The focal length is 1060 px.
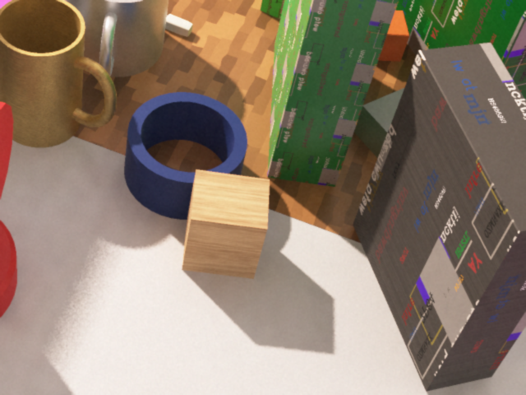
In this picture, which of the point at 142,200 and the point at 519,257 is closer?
the point at 519,257

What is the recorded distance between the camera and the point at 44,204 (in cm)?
84.9

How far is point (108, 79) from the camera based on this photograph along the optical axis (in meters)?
0.830

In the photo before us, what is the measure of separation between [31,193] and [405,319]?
31.4 centimetres

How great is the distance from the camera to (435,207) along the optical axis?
74.1 centimetres

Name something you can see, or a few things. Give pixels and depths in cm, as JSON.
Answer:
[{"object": "block", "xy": [226, 224], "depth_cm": 78.3}]

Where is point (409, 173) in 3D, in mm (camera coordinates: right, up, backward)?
(107, 18, -771)

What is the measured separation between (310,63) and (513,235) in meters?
0.227

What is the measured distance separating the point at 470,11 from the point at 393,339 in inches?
11.99

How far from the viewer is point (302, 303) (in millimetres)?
830

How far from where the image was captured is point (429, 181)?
743mm

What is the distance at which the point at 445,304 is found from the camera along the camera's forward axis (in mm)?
746

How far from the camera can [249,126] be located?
93.7cm

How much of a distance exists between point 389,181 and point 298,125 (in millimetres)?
93

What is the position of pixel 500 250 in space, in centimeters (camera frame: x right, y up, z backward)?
(14.9, -3.3, -66.6)

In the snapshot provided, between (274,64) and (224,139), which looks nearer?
(224,139)

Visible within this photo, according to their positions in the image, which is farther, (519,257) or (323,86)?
(323,86)

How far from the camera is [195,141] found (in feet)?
2.998
